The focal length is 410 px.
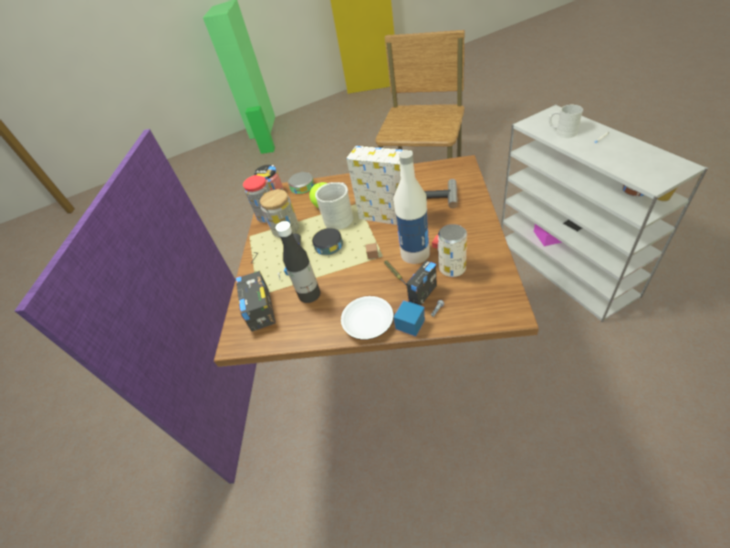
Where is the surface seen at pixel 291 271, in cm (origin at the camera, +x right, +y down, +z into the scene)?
(-17.1, -0.5, 96.8)

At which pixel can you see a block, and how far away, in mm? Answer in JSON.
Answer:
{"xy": [409, 318], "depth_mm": 911}

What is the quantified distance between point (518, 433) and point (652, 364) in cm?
62.4

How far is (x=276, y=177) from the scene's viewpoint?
4.398ft

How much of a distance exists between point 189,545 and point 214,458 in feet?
1.051

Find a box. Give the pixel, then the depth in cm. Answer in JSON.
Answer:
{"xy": [375, 182], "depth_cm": 111.6}

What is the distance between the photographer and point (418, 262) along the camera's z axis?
1.083m

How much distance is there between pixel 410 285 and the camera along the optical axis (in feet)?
3.079

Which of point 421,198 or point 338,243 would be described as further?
point 338,243

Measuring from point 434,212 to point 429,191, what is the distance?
0.246ft

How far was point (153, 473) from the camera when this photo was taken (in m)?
1.667

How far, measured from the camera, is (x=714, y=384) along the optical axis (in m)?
1.563

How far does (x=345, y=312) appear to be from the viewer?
0.984m

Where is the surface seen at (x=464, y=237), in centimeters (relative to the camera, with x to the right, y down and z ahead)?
(23.0, -8.5, 95.3)

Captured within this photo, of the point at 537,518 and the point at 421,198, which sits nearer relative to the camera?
the point at 421,198

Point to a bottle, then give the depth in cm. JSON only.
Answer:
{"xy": [411, 214], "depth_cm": 96.6}

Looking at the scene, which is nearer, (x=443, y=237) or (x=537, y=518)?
(x=443, y=237)

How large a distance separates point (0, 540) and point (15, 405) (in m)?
0.637

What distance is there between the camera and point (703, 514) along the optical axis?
129.9 centimetres

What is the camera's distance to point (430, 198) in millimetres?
1252
